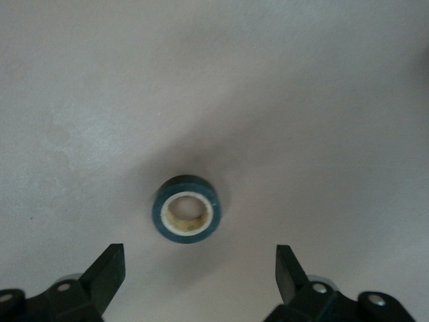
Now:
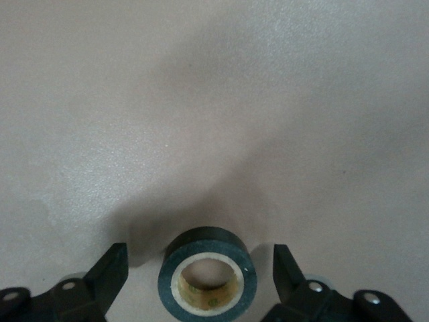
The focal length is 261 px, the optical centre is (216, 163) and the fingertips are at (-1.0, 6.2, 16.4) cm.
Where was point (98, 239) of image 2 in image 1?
[107, 181]
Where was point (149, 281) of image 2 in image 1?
[145, 211]
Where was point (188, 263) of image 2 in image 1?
[173, 198]
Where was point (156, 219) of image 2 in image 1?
[150, 168]
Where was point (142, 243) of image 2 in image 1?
[140, 186]
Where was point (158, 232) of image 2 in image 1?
[152, 177]
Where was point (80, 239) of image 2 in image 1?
[93, 181]
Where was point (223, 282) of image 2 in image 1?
[198, 212]
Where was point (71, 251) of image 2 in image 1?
[86, 190]
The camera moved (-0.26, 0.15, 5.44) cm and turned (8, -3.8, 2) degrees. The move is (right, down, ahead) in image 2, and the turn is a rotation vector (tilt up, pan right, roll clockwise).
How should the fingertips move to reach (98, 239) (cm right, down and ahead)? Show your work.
Same point in image 1: (107, 181)
Lens distortion: small
Corrected for the turn = (107, 181) rotated by (-8, 3.8, -2) degrees = (126, 221)
Shift in x = 126 - 98 = 28 px
Pixels from centre = 126 - 216 = -90 px
Depth = (focal length × move right - pixels from centre × move ahead) / shift = (261 × (-0.26) - (-90) × 5.44) / 28 = (-67.86 - (-489.6)) / 28 = 421.74 / 28 = 15.1 cm
Right of the camera = (x - centre x) × depth / focal length = (98 - 216) × 15.1 / 261 = -6.8 cm
Down from the camera = (y - centre y) × depth / focal length = (239 - 163) × 15.1 / 261 = 4.4 cm
From the fingertips = (right, down, depth) - fingertips = (-6.8, 4.4, 15.1) - (-1.0, 6.2, 16.4) = (-5.8, -1.8, -1.3) cm
Between the fingers? no
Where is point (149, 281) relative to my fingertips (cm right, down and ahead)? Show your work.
Same point in image 1: (145, 211)
Lens distortion: small
Corrected for the turn = (145, 211) rotated by (-8, 3.8, -2) degrees = (163, 251)
Shift in y = 251 - 281 = -30 px
Pixels from centre = 251 - 163 = 88 px
Depth = (focal length × move down - pixels from centre × move ahead) / shift = (261 × 0.15 - 88 × 5.44) / (-30) = (39.15 - 478.72) / (-30) = -439.57 / (-30) = 14.7 cm
Right of the camera = (x - centre x) × depth / focal length = (149 - 216) × 14.7 / 261 = -3.8 cm
Down from the camera = (y - centre y) × depth / focal length = (281 - 163) × 14.7 / 261 = 6.6 cm
From the fingertips = (right, down, depth) - fingertips = (-3.8, 6.6, 14.7) - (-1.0, 6.2, 16.4) = (-2.8, 0.4, -1.7) cm
Between the fingers? maybe
